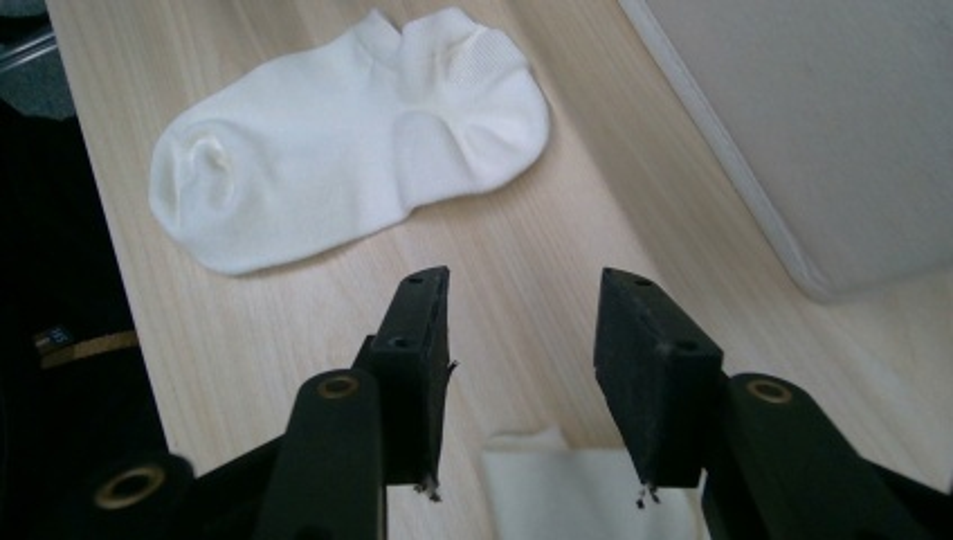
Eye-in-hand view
between the white sock at (385, 122) and the white cloth at (565, 491) which is further from camera
the white sock
Taking depth into account, what's the distance between the white cloth at (565, 491) and the white sock at (385, 122)? Give it in centimetres. Round it. Write numbers in words.
fifteen centimetres
How long is the white sock at (385, 122) in reality? Give it in centimetres. Round it. Write numbers in words.
fifteen centimetres
